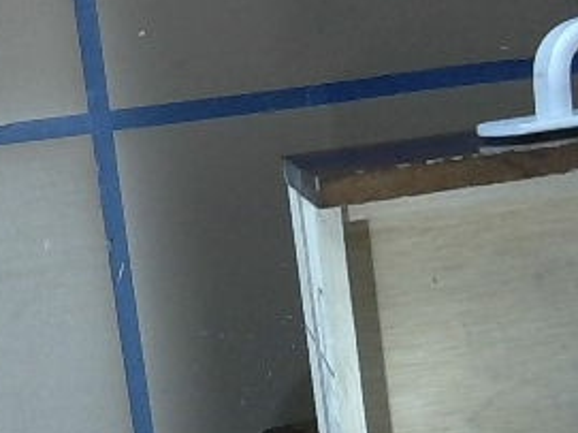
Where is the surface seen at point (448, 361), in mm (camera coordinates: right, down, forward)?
(58, 53, 372)

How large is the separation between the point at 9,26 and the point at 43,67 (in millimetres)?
24

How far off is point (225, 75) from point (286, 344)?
0.446 feet

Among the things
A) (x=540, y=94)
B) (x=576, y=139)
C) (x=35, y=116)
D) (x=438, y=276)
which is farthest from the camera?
(x=35, y=116)

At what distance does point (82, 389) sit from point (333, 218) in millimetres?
217

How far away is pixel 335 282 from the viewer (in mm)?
337

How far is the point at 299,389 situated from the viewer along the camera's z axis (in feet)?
1.645

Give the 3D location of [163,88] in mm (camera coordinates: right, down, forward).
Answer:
(-59, -60, 461)

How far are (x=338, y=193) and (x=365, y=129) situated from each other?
0.632 ft

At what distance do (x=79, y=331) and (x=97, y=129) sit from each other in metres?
0.100

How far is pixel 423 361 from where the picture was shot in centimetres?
37.1

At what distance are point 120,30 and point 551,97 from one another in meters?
0.213

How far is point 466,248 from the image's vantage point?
0.368m

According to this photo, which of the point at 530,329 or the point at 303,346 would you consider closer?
the point at 530,329

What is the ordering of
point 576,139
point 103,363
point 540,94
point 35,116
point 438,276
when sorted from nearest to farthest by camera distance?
point 576,139
point 540,94
point 438,276
point 35,116
point 103,363

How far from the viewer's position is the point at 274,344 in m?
0.495

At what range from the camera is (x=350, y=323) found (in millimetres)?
345

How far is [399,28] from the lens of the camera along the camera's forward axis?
1.542 ft

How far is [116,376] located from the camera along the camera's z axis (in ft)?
1.600

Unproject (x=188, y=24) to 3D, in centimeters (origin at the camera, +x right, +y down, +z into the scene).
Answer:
(-4.6, -8.9, 45.7)

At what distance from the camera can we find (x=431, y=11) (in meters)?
0.471

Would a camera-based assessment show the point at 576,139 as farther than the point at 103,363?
No

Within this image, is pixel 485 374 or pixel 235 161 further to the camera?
pixel 235 161
